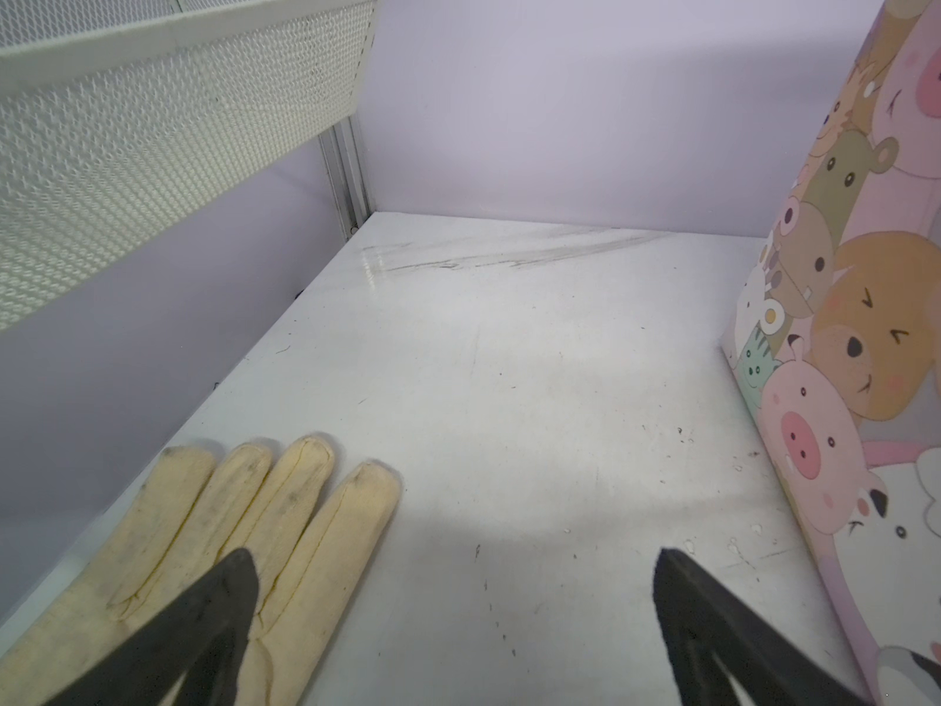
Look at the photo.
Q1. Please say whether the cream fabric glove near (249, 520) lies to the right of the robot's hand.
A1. no

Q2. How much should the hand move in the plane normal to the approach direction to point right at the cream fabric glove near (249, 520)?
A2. left 104 mm, then down 74 mm

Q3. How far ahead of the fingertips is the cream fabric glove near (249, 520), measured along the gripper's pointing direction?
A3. ~81 mm

